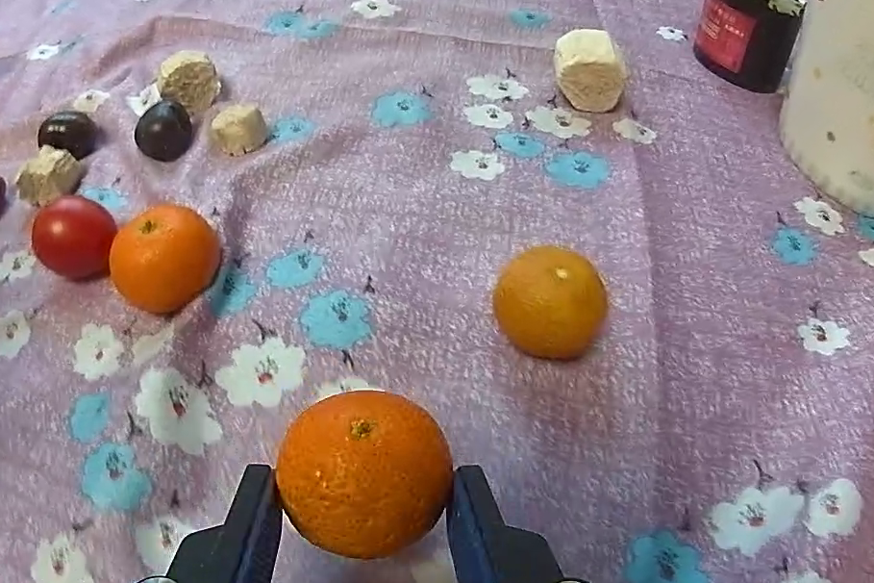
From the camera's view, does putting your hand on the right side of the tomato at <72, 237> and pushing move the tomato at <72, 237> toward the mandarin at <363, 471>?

no

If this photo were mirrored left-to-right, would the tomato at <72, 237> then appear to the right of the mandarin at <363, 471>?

yes

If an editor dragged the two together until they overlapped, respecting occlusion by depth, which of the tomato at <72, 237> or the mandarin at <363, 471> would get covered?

the tomato

